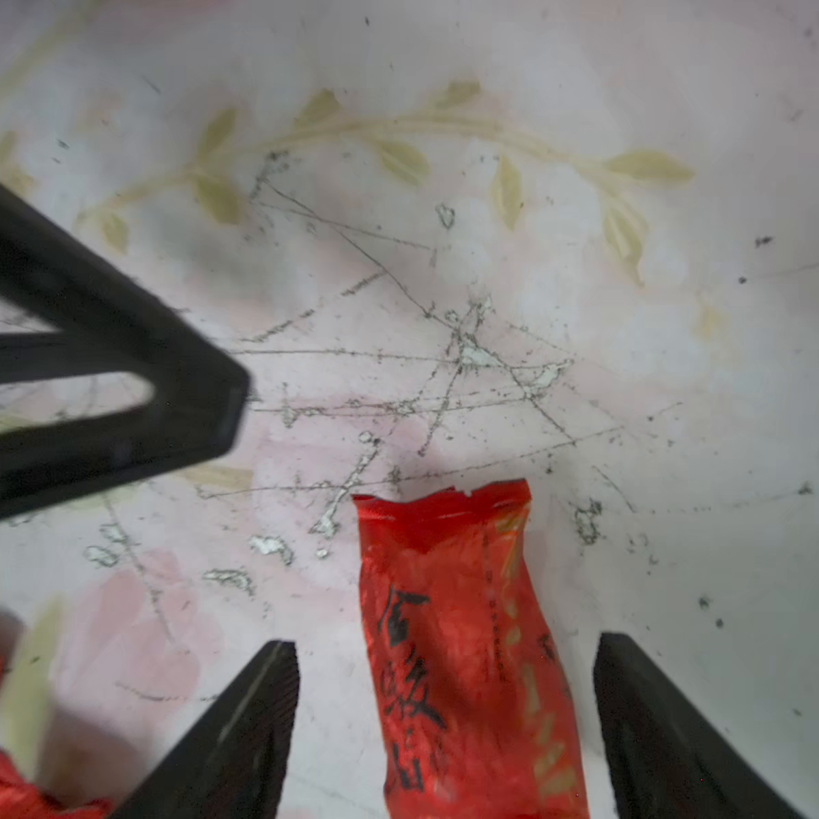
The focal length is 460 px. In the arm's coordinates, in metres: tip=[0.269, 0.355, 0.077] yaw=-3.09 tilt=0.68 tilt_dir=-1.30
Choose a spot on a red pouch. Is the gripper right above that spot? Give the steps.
Red pouch: at (473, 695)
Where the gripper would land: (462, 626)
Offset right in the picture ≈ 0.002 m
Offset up in the picture ≈ -0.015 m
Picture right, in the arm's axes = (cos(yaw), sin(yaw)) = (cos(-3.09), sin(-3.09)) = (-0.999, -0.052)
Picture up, in the arm's axes = (-sin(yaw), cos(yaw)) = (0.052, -0.999)
Move = offset right × picture right + offset up × picture up = 0.002 × (-0.999, -0.052) + (-0.015) × (0.052, -0.999) = (-0.003, 0.015) m
Target = tip + move = (0.269, 0.355) + (-0.003, 0.015) = (0.266, 0.370) m
Length of the move = √((-0.003)² + 0.015²) = 0.015 m
Lined up (within 0.02 m)? 0.015 < 0.02, so yes
